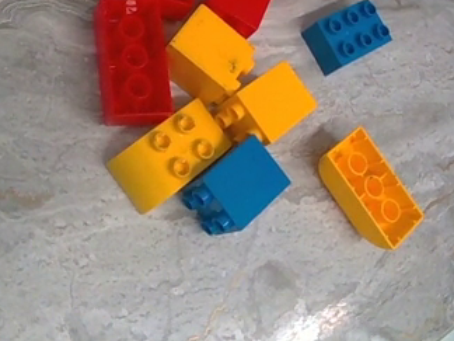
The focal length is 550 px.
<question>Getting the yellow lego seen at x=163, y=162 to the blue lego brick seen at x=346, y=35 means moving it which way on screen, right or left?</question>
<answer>right</answer>
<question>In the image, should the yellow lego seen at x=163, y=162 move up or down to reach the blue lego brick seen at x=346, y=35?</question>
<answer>up</answer>
